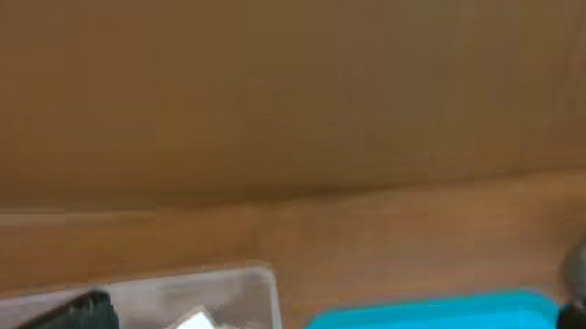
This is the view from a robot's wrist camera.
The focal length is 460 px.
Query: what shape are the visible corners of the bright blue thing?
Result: Its visible corners are rounded.
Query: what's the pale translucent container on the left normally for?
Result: It's normally used for holding or storing small items.
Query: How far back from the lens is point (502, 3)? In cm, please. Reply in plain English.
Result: That's 44.3 cm.
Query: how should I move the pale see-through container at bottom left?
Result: grip the rim, keep it level
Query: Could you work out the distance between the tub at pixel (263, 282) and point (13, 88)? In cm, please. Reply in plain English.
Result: Straight line: 34.3 cm.
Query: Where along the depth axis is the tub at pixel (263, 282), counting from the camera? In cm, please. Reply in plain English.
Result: Approximately 48.4 cm.
